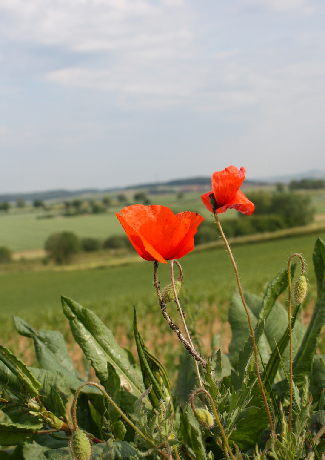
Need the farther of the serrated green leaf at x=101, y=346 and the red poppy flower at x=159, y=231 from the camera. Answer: the serrated green leaf
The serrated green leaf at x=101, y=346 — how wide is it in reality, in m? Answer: 0.029 metres
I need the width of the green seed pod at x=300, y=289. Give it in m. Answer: 0.010 metres
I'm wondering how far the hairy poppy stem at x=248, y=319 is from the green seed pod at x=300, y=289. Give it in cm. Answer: 5.8 centimetres
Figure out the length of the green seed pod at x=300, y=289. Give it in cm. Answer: 2.2 centimetres
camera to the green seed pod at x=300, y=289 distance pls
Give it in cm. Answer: 38.1 centimetres
